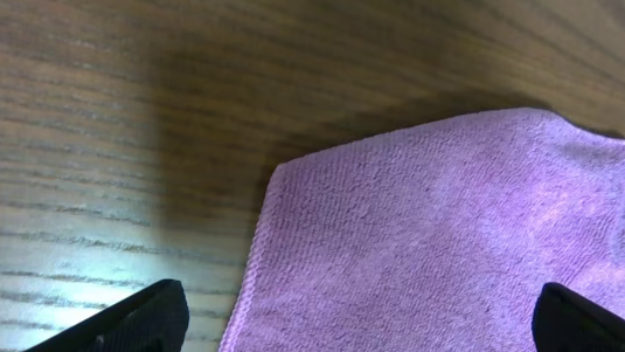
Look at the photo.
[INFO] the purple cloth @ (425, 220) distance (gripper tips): 3 in
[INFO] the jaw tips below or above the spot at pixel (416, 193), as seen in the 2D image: below
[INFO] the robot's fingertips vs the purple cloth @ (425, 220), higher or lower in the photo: lower
